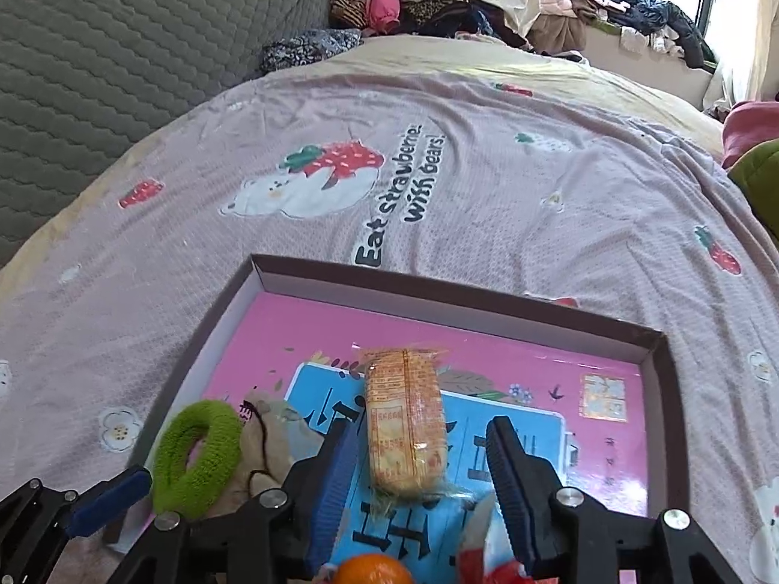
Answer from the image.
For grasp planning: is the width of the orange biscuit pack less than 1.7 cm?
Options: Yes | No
No
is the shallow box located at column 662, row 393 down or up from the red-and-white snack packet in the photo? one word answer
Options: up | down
up
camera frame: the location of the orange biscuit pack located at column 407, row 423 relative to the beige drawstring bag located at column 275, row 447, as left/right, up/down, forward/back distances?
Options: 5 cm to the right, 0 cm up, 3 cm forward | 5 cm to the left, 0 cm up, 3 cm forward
5 cm to the right, 0 cm up, 3 cm forward
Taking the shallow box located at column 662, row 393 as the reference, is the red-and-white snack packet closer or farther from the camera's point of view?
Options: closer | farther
closer
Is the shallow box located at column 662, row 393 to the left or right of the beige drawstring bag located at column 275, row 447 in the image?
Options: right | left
right
